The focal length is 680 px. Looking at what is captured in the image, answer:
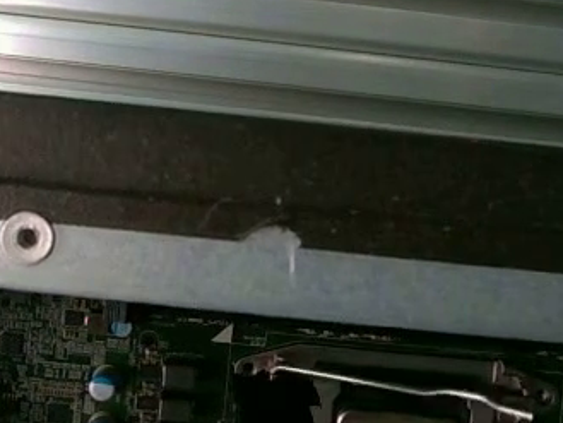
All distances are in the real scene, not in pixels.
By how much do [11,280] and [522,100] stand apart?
0.214 metres

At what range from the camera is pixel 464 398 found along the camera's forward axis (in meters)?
0.221

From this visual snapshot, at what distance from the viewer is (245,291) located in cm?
6.5

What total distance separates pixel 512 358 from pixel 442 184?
17.7 cm

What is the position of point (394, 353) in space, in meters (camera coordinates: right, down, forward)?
(0.035, 0.044, 0.221)

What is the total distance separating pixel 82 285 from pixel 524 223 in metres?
0.042

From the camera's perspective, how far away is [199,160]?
2.43 inches

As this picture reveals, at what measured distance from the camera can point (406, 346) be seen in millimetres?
221

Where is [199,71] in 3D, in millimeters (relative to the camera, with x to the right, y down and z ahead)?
(-29, -49, 233)

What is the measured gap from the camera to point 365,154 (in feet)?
0.206

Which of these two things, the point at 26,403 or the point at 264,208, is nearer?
the point at 264,208

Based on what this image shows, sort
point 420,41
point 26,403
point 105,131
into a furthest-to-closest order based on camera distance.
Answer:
point 420,41 > point 26,403 > point 105,131

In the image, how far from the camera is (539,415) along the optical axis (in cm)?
22.8

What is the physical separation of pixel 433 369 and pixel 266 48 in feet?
0.389

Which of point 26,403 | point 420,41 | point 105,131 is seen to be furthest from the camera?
point 420,41

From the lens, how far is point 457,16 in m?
0.235

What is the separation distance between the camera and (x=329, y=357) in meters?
0.219

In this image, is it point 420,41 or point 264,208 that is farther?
point 420,41

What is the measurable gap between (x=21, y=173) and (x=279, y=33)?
182 mm

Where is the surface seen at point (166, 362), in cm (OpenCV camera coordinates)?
(-3.6, 4.6, 21.3)

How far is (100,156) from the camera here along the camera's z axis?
0.061 meters

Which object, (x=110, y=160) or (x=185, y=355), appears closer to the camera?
(x=110, y=160)
